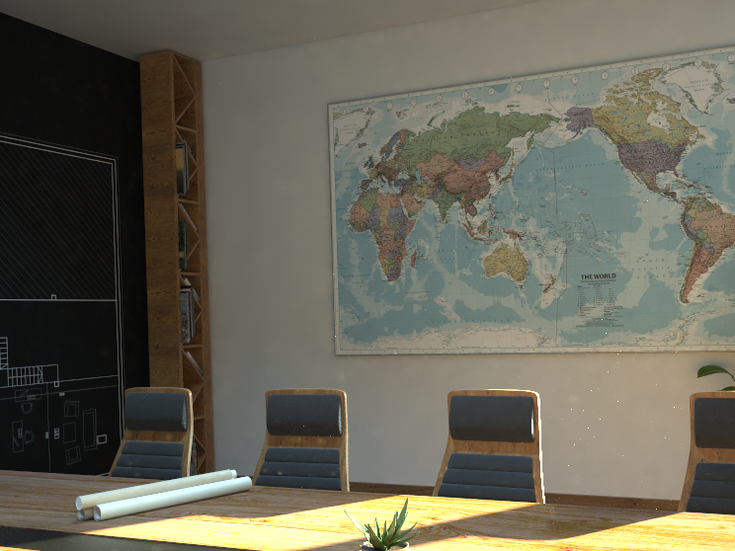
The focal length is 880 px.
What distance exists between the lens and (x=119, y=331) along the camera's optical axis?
7.43 metres

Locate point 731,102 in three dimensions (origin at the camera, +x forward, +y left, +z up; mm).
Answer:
(5814, -2444, 1165)

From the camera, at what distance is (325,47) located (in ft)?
23.9

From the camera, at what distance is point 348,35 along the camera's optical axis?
7181 millimetres

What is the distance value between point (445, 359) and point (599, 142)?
1.98 m

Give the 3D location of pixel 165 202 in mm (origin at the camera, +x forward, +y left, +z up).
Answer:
(7435, 1676, 600)

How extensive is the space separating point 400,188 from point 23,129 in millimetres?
2836

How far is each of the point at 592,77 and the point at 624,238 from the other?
3.87 feet

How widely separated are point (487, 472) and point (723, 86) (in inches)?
145

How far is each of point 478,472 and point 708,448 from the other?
2.92ft

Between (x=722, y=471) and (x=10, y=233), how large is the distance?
17.3ft

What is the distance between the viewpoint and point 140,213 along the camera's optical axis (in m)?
7.75

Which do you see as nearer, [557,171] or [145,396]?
[145,396]

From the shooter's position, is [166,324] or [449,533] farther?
[166,324]

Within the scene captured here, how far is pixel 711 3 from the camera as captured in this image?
5914 mm

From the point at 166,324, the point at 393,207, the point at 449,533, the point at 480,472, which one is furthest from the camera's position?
the point at 166,324

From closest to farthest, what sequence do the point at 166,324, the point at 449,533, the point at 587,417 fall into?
1. the point at 449,533
2. the point at 587,417
3. the point at 166,324

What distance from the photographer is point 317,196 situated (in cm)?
729

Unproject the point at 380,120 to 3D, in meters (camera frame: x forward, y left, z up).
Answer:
(7.02, -0.11, 1.22)

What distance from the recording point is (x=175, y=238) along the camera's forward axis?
738 centimetres

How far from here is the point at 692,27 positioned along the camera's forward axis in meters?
5.97

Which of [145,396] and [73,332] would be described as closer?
[145,396]

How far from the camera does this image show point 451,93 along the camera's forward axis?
22.1ft
